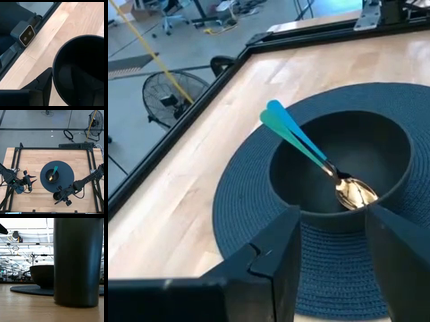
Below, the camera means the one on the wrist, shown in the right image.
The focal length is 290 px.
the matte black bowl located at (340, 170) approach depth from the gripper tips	22.9 centimetres.
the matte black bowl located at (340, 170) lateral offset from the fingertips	Right by 3.2 centimetres.
